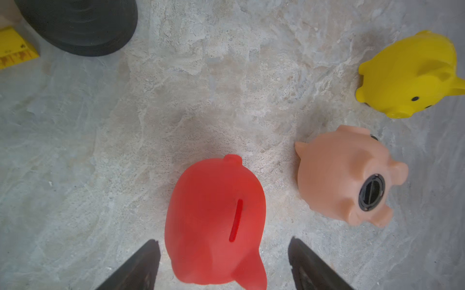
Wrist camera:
How far should I advance the hand so its fingertips are level with the yellow piggy bank at column 409, row 75 (mm)? Return JSON. -> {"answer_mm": 199}
how much further does the gripper need to advance to be level with the peach-pink piggy bank at column 349, row 171
Answer in mm. Return JSON. -> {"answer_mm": 90}
need to line up on the yellow piggy bank at column 409, row 75, how much each way
Answer in mm. Return JSON. Count right and down as positive. -> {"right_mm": 271, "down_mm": -76}
For the peach-pink piggy bank at column 349, row 171, what's the left/right correction for the gripper (mm)? Return JSON. Use signs: + is right. -> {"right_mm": 139}
